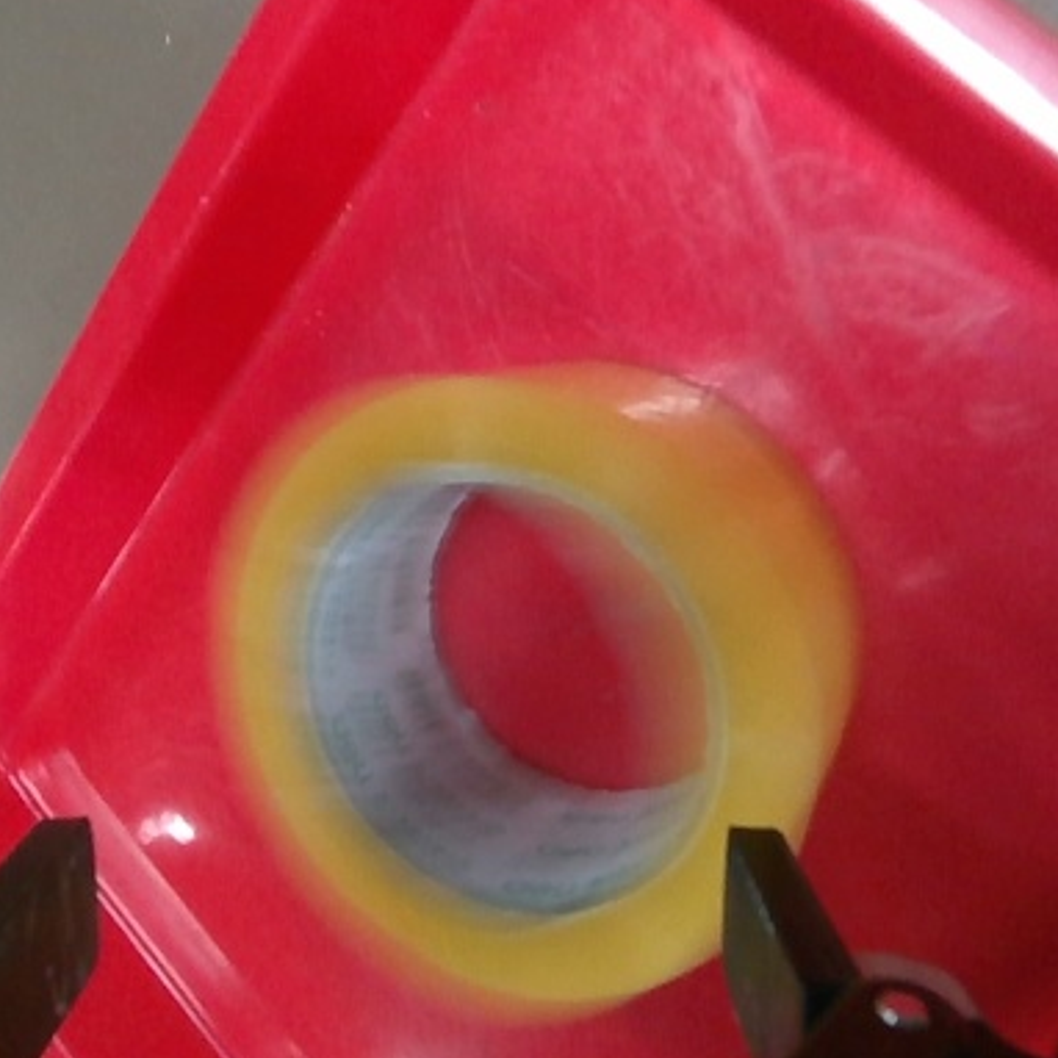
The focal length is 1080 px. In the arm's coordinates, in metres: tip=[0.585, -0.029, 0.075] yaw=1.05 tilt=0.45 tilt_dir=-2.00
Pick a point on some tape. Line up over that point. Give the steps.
Tape: pixel (535, 887)
Spot straight below the gripper: (587, 688)
Gap right in the picture ≈ 0.005 m (measured parallel to the ground, though from here the point appears left of the landing spot)
Gap up in the picture ≈ -0.023 m
Picture right, in the arm's axes = (cos(yaw), sin(yaw)) = (cos(1.05), sin(1.05)) = (0.498, 0.867)
Picture up, in the arm's axes = (-sin(yaw), cos(yaw)) = (-0.867, 0.498)
Move = gap right × picture right + gap up × picture up = 0.005 × (0.498, 0.867) + (-0.023) × (-0.867, 0.498) = (0.022, -0.007) m
Goal = tip + move = (0.585, -0.029) + (0.022, -0.007) = (0.607, -0.036) m
Length of the move = √(0.022² + (-0.007)²) = 0.023 m
Lined up before the move (within 0.02 m)? 0.023 ≥ 0.02, so no
